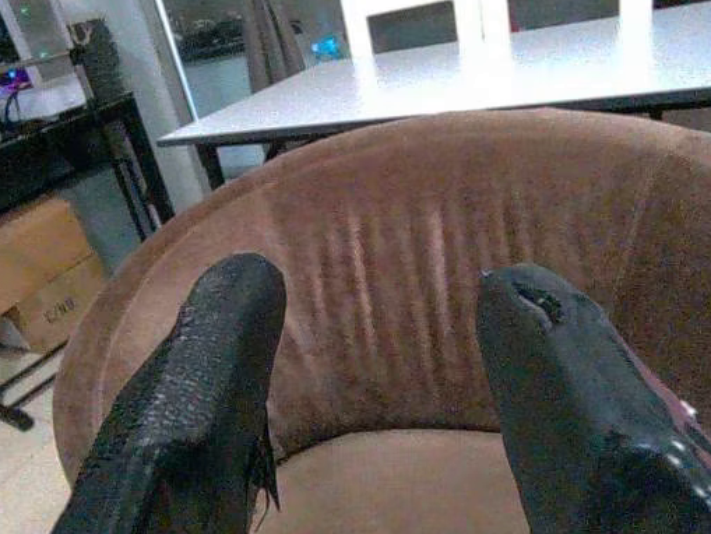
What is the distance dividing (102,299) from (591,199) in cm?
58.6

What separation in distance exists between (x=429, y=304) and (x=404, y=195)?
140mm

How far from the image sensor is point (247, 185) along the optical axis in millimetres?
779

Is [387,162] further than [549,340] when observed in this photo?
Yes

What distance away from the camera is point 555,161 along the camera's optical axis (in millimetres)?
657

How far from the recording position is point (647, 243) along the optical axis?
1.922 ft

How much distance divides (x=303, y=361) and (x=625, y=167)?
0.44 m

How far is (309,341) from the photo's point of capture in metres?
0.74

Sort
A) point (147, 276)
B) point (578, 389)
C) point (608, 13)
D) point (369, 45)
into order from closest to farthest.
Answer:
point (578, 389)
point (147, 276)
point (608, 13)
point (369, 45)

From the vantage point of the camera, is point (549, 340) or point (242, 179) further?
point (242, 179)

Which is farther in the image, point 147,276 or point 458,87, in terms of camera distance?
point 458,87

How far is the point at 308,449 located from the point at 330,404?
7.1cm

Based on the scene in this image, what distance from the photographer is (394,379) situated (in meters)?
0.74

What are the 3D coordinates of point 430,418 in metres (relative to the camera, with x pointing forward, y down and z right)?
(0.760, 0.199, 0.099)

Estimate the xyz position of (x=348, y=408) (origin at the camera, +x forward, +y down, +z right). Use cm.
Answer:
(77.4, 19.0, -1.0)

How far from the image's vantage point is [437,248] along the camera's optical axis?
70.5 centimetres

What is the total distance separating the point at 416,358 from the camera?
2.392 feet

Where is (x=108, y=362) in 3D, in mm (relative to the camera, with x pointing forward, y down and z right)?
(641, 109, -281)

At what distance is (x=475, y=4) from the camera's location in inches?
52.31

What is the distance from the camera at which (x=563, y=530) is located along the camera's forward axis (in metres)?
0.07

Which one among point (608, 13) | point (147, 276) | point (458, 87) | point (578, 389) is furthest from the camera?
point (608, 13)

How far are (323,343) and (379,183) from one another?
21.8 cm

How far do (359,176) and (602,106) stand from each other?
32.2 cm
